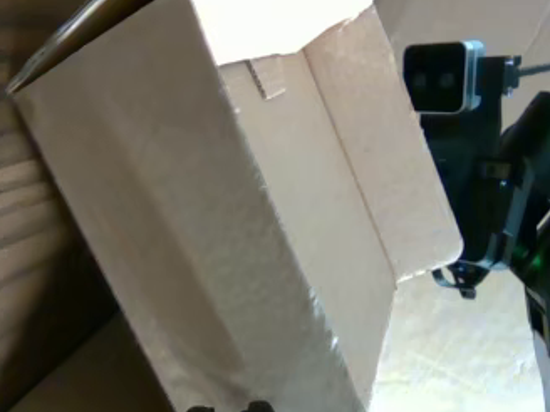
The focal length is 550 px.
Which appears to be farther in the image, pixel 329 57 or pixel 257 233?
pixel 329 57

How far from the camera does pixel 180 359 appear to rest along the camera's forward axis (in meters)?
0.108

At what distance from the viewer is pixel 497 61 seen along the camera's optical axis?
335 mm

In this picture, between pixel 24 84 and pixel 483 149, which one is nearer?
pixel 24 84

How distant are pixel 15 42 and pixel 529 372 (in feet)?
3.170

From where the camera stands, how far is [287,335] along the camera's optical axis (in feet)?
0.327

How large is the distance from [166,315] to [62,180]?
0.033 metres

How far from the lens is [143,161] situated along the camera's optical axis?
0.304 feet

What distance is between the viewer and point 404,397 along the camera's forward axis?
3.202 ft

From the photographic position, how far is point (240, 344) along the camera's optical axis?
101 millimetres

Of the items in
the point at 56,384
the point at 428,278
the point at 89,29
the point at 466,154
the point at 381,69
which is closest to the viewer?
the point at 89,29

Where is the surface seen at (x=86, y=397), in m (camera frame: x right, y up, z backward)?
(-0.056, -0.056, -0.152)

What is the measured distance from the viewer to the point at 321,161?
0.235 m

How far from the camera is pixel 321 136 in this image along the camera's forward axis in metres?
0.245

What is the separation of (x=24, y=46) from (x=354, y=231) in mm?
177

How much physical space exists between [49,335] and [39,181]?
0.061 metres

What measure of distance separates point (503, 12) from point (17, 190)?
0.798m

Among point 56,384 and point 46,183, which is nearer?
point 46,183

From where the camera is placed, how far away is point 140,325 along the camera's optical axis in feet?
0.359

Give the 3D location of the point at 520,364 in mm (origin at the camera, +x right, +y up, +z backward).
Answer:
(390, -254, -893)

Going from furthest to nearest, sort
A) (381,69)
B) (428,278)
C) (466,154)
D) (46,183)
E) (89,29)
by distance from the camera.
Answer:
(428,278)
(466,154)
(381,69)
(46,183)
(89,29)

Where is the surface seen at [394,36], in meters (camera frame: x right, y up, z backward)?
(0.169, 0.244, -0.819)
